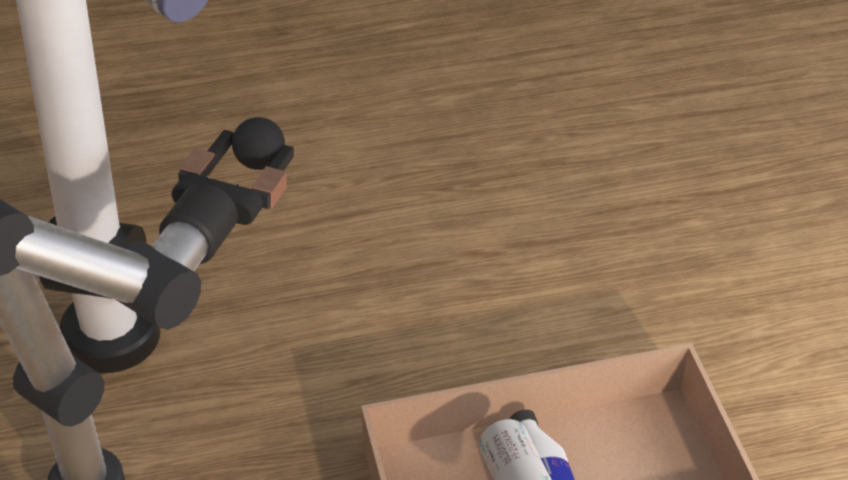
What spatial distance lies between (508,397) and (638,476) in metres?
0.166

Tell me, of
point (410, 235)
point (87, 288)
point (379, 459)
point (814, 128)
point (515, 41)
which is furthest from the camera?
point (515, 41)

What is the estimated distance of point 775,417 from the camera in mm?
1648

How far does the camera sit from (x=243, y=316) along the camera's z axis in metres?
1.761

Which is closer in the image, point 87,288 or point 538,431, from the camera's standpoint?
point 87,288

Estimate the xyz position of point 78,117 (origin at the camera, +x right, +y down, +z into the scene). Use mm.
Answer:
(-355, -126, 1484)

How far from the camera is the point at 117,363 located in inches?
66.31

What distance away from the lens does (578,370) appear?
1605mm

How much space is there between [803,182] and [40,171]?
1.023m

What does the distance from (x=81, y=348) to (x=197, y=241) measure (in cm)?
36.2

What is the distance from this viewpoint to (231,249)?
6.047ft

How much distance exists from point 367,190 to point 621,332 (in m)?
0.402

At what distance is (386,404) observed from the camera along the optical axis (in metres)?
1.568

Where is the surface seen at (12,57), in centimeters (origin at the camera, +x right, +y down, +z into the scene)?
(-60.5, -26.9, 212.8)

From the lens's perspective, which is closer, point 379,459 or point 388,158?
point 379,459

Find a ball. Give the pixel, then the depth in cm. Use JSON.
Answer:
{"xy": [257, 142], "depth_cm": 151.7}

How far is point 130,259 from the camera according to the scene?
1.324 meters

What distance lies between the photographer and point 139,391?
1.678 m
